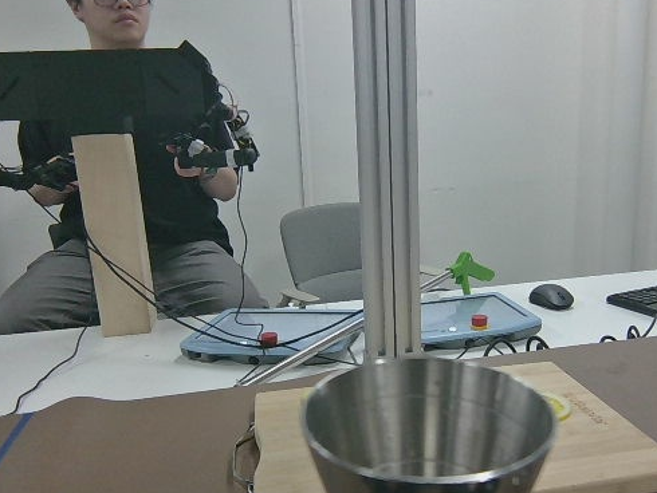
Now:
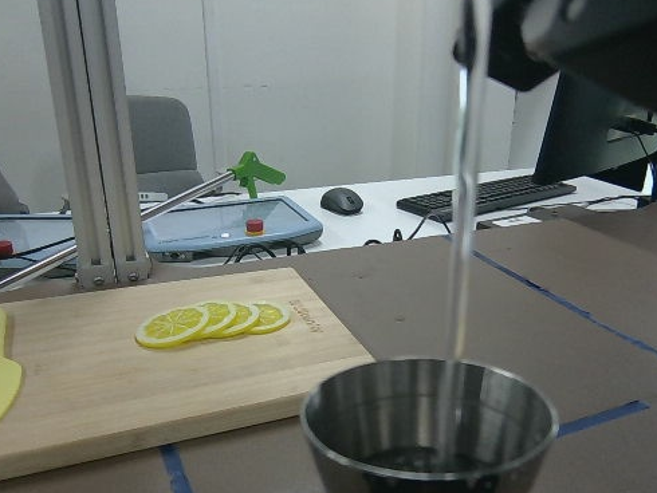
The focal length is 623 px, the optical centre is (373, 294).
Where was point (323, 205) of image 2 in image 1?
[532, 301]
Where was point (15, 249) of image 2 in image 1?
[279, 339]
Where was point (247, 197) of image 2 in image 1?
[460, 293]
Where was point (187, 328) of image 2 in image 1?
hidden
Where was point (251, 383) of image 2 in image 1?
[558, 467]
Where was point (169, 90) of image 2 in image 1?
hidden
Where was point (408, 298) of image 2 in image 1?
out of view
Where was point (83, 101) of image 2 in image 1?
[386, 219]
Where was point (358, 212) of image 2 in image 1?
[569, 307]
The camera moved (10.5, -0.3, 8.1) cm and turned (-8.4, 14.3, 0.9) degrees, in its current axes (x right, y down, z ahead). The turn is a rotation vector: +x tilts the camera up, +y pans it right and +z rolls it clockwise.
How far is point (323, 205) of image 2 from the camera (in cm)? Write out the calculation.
In image 1: (532, 301)
Lens distortion: small
Corrected for the turn = (532, 301) rotated by (8.4, -14.3, -0.9) degrees = (373, 209)
Shift in x = 373 - 323 = 50 px
Pixels from centre = 373 - 373 = 0 px
Depth = (focal length * move right - pixels from centre * move ahead) / shift = (623 * 10.5 - 0 * 8.1) / 50 = (6541.5 - 0) / 50 = 6541.5 / 50 = 130.8 cm
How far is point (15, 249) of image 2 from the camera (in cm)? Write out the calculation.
In image 1: (279, 339)
Lens distortion: small
Corrected for the turn = (279, 339) rotated by (8.4, -14.3, -0.9) degrees = (110, 250)
Shift in x = 110 - 15 = 95 px
Pixels from centre = 110 - 373 = -263 px
Depth = (focal length * move right - pixels from centre * move ahead) / shift = (623 * 10.5 - (-263) * 8.1) / 95 = (6541.5 - (-2130.3)) / 95 = 8671.8 / 95 = 91.3 cm
